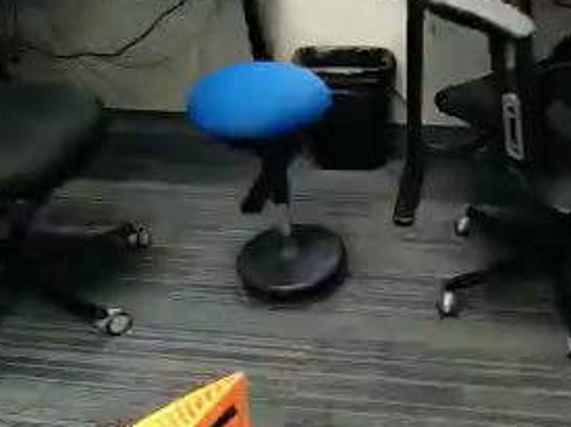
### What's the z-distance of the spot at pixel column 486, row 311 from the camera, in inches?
The spot at pixel column 486, row 311 sits about 50.3 inches away.

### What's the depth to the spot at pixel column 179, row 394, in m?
1.246 meters.

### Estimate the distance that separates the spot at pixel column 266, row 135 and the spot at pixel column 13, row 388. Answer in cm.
Roughly 87.9 centimeters in a straight line.

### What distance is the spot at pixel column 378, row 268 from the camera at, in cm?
About 150.2 centimeters from the camera.

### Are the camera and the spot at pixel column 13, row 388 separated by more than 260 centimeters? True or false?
False

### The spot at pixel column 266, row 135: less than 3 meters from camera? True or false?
True

